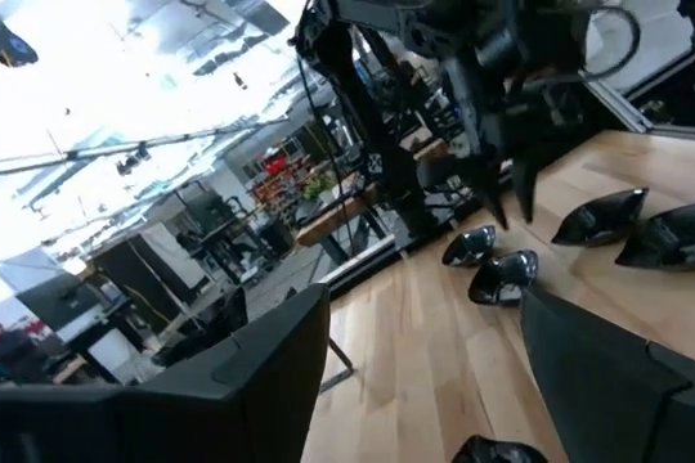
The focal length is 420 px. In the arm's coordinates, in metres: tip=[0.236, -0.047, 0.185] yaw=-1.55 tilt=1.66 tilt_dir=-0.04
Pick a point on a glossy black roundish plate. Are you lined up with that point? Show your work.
Glossy black roundish plate: at (685, 238)
Where the gripper would land if it went straight down: below the picture
Offset right in the picture: about 0.182 m
Offset up in the picture: about 0.251 m
Picture right, in the arm's axes = (cos(yaw), sin(yaw)) = (cos(-1.55), sin(-1.55)) = (0.021, -1.000)
Picture up, in the arm's axes = (-sin(yaw), cos(yaw)) = (1.000, 0.021)
Move = offset right * picture right + offset up * picture up = 0.182 * (0.021, -1.000) + 0.251 * (1.000, 0.021) = (0.255, -0.177) m
Target = tip + move = (0.236, -0.047) + (0.255, -0.177) = (0.491, -0.224) m
Distance to move = sqrt(0.255^2 + (-0.177)^2) = 0.310 m
Lined up (within 0.02 m)? 0.310 >= 0.02, so no
